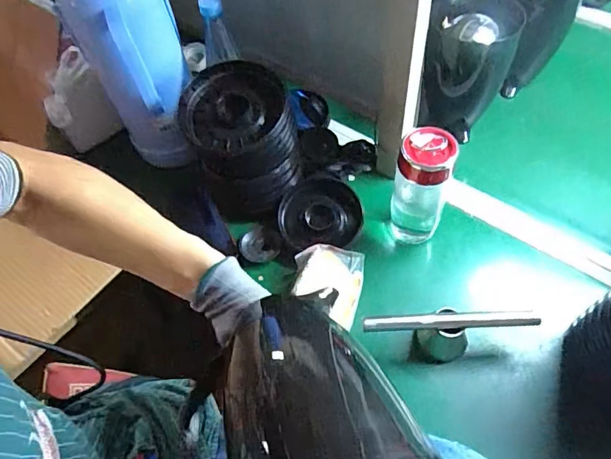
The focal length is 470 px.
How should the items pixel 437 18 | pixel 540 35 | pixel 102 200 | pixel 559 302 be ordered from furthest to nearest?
pixel 540 35, pixel 437 18, pixel 559 302, pixel 102 200

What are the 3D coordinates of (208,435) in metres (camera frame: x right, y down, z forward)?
(-0.098, 0.207, 0.468)

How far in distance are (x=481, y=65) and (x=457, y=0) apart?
0.369 feet

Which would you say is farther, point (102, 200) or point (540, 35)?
point (540, 35)

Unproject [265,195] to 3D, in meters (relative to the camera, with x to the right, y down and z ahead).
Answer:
(-0.059, -0.050, 0.687)

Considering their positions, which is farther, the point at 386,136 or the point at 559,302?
the point at 386,136

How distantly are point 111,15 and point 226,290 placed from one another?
38.4 cm

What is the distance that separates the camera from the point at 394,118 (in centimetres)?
73.5

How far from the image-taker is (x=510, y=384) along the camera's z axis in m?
0.562

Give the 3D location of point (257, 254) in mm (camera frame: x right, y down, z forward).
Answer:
(-67, 35, 660)

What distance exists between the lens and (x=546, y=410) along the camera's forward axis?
55.0 cm

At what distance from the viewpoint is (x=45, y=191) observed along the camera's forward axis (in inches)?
15.44

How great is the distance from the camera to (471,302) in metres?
0.641

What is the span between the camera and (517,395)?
557 millimetres

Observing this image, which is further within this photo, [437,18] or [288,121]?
[437,18]

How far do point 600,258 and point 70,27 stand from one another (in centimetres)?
78.4

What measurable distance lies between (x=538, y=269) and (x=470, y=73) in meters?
0.314

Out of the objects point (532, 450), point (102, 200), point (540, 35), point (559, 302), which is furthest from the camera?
point (540, 35)

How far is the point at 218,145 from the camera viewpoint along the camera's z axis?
1.969 feet

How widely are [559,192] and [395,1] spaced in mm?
425

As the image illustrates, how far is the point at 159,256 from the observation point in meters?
0.411

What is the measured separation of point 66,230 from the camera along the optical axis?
1.343 feet

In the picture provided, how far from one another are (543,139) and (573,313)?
0.364m
